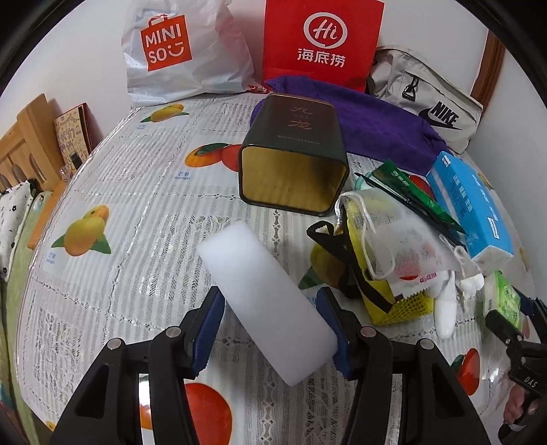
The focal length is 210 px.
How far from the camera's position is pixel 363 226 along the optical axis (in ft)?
0.44

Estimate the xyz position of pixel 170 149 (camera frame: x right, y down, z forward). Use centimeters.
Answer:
(-12.3, -11.0, 22.3)

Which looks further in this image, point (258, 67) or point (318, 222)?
point (258, 67)

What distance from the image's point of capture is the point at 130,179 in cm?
19.2

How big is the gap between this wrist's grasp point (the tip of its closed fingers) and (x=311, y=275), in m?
0.04

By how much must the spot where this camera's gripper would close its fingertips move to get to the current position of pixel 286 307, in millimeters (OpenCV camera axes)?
(7, -6, -46)

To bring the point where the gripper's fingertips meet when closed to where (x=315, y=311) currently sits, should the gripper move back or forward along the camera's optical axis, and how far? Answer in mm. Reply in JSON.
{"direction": "back", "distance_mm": 45}

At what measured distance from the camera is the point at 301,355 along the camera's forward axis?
0.07 m

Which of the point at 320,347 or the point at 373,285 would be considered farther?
the point at 373,285

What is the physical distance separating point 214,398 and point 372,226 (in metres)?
0.15

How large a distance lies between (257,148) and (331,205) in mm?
78

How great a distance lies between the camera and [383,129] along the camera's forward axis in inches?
11.80

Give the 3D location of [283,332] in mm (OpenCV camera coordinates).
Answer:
(5, 39, 80)

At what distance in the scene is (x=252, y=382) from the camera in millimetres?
107

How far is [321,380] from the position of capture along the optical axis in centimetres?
11.0

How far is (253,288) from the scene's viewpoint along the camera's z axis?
0.284 feet

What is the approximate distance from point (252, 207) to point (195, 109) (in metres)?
0.24

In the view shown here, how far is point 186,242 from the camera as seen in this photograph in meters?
0.16

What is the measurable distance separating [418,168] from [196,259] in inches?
12.07

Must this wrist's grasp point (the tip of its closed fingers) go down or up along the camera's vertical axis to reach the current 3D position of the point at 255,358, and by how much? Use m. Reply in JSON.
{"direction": "down", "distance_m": 0.041}

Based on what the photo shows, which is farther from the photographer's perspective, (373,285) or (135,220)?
(135,220)

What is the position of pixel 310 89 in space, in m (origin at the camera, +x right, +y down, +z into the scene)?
(0.079, -0.286, 0.326)

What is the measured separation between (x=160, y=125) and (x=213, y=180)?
17.3 centimetres

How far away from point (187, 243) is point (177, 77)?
0.30 m

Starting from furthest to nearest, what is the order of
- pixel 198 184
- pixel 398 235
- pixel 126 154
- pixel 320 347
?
pixel 126 154 > pixel 198 184 > pixel 398 235 > pixel 320 347

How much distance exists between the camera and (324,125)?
0.16m

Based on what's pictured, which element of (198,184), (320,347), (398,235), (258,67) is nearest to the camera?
(320,347)
